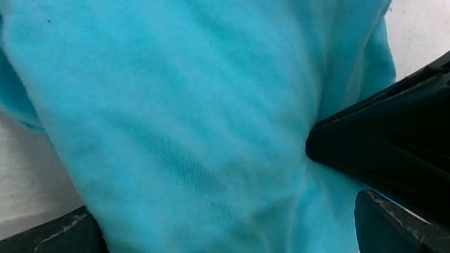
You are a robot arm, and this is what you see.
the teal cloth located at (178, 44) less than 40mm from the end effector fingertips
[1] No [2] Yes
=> 1
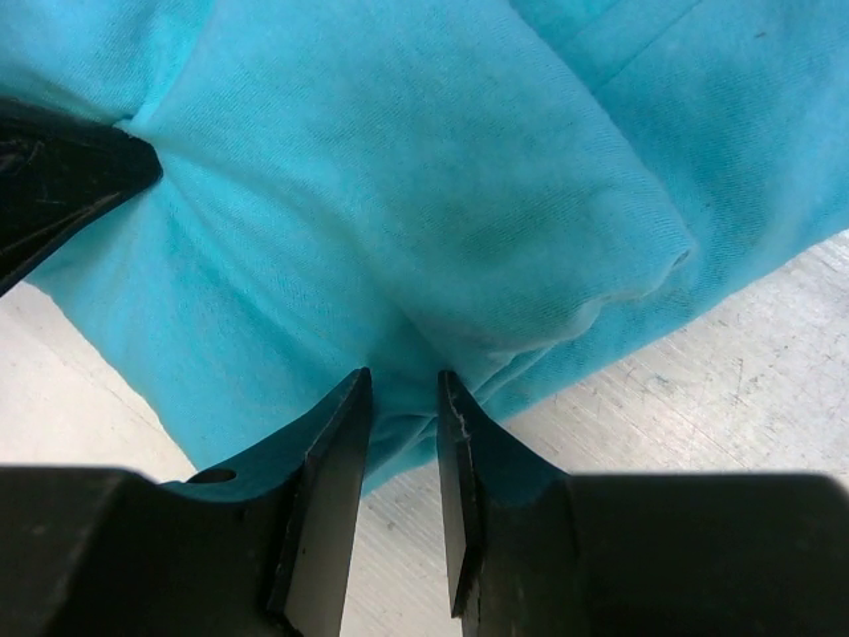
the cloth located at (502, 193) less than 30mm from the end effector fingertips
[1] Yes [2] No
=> 2
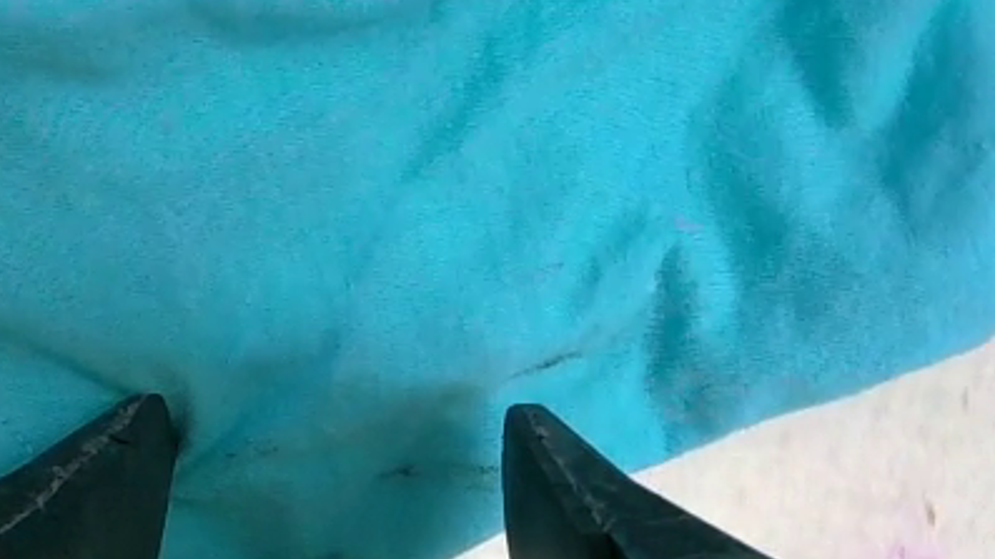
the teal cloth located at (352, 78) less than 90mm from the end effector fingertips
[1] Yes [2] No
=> 1
